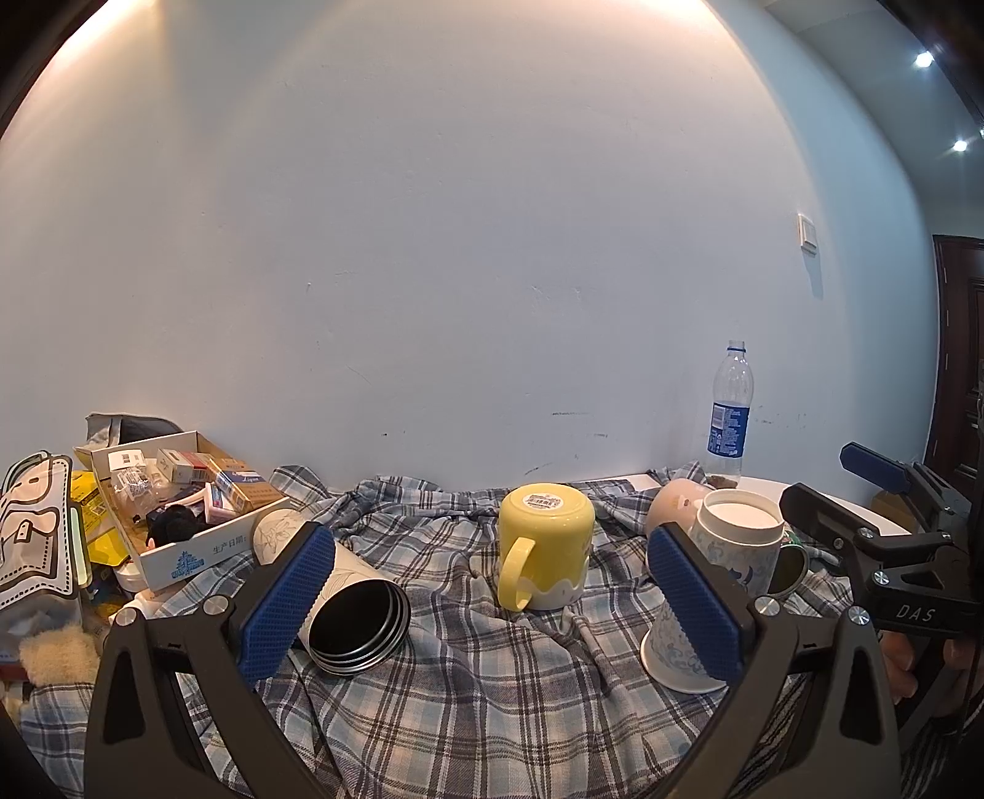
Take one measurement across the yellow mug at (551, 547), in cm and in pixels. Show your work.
Real span ≈ 7.7 cm
Endpoints: (498, 547), (590, 547)
Span in the image = 590 - 498 = 92 px
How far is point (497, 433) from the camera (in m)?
0.534
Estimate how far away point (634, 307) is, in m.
0.543
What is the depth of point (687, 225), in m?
0.534
